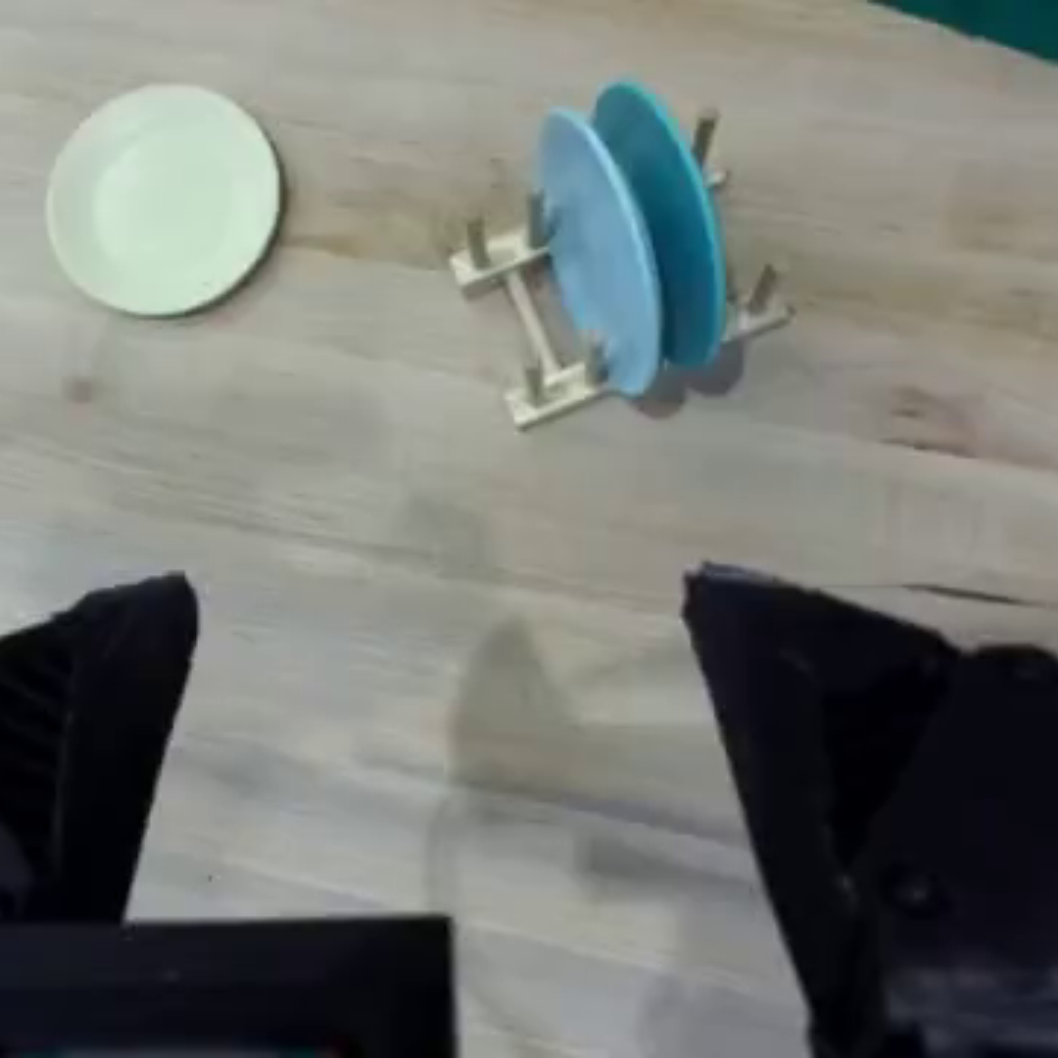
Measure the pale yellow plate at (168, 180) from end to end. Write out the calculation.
Physical span ≈ 11.5 cm
Opposite edges: (48, 201), (280, 201)
Span in pixels = 280 - 48 = 232 px
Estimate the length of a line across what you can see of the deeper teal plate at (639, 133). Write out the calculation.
Physical span ≈ 10.3 cm
Opposite edges: (630, 83), (711, 356)
Span in pixels = √((711 - 630)² + (356 - 83)²) = 285 px
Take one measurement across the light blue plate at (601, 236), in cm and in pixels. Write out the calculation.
Physical span ≈ 11.0 cm
Opposite edges: (565, 108), (636, 394)
Span in pixels = √((636 - 565)² + (394 - 108)²) = 295 px
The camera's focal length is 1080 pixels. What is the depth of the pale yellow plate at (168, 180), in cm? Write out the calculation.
Depth = focal length × physical span / span in pixels = 1080 × 11.5 / 232 = 53.5 cm
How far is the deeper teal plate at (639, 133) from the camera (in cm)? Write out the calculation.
Depth = focal length × physical span / span in pixels = 1080 × 10.3 / 285 = 39.0 cm
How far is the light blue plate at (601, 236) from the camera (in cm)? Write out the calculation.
Depth = focal length × physical span / span in pixels = 1080 × 11.0 / 295 = 40.3 cm
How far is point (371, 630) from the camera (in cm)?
48.0
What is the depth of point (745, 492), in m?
0.467
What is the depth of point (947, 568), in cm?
45.3
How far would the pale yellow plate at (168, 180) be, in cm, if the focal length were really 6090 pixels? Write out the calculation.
Depth = focal length × physical span / span in pixels = 6090 × 11.5 / 232 = 301.9 cm
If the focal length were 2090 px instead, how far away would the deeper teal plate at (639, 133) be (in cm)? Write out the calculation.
Depth = focal length × physical span / span in pixels = 2090 × 10.3 / 285 = 75.5 cm
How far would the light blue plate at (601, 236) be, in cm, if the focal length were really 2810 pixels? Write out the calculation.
Depth = focal length × physical span / span in pixels = 2810 × 11.0 / 295 = 104.8 cm
